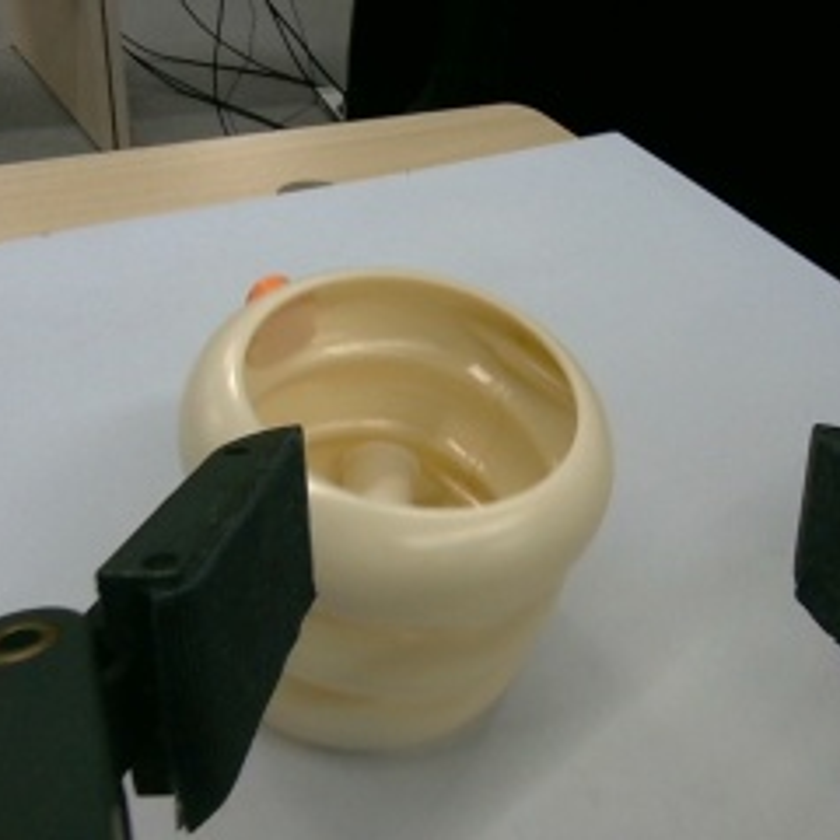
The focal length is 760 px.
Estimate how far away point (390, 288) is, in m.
0.207
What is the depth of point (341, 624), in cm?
16.5
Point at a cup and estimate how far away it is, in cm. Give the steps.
Location: (435, 393)
Edge pixels: (341, 274), (482, 711)
Size in pixels = √((482 − 341)² + (711 − 274)²) = 459 px
Actual size ≈ 12.6 cm
Depth = focal length × actual size ÷ size in pixels = 760 × 12.6 ÷ 459 = 20.9 cm
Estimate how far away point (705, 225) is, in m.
0.506
